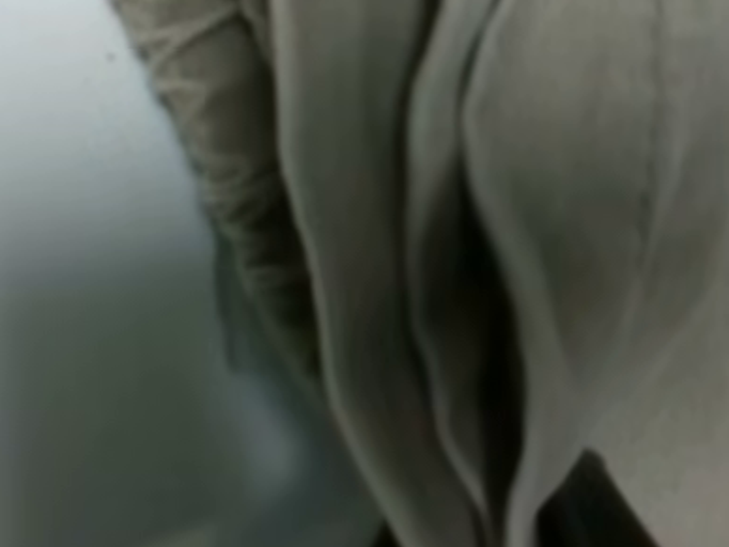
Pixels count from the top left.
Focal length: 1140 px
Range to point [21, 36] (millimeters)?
about 90mm

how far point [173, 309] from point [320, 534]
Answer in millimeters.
about 27mm

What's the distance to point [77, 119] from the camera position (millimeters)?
about 93mm

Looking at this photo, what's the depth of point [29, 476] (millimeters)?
about 93mm

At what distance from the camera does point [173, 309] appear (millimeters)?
about 99mm

